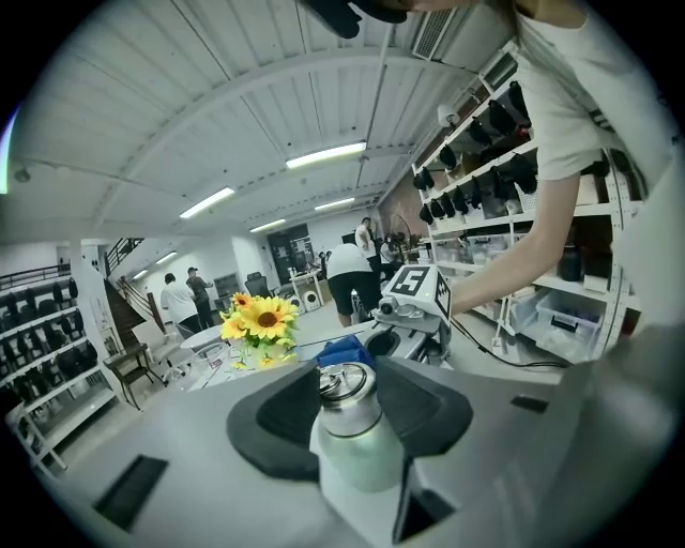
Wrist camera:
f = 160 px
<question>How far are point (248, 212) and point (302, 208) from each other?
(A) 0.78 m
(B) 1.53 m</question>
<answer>(B) 1.53 m</answer>
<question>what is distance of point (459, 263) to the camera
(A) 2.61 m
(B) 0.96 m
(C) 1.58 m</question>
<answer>(C) 1.58 m</answer>
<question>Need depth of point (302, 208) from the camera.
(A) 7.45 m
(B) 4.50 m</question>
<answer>(B) 4.50 m</answer>
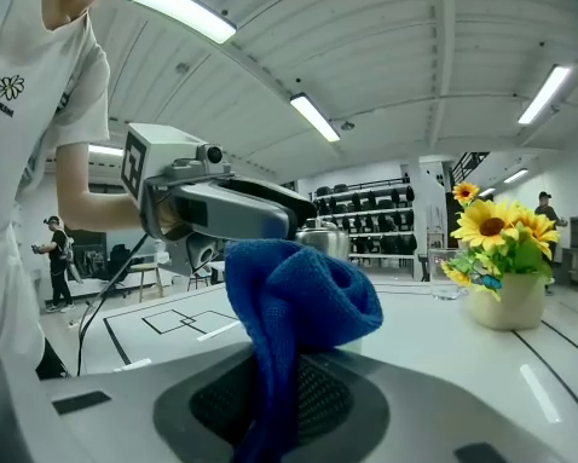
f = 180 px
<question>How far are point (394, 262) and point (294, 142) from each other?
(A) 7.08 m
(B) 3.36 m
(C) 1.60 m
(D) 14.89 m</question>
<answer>(B) 3.36 m</answer>
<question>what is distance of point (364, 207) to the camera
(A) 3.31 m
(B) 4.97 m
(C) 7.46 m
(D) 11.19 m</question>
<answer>(A) 3.31 m</answer>
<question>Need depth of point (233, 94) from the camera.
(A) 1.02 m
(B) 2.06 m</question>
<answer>(B) 2.06 m</answer>
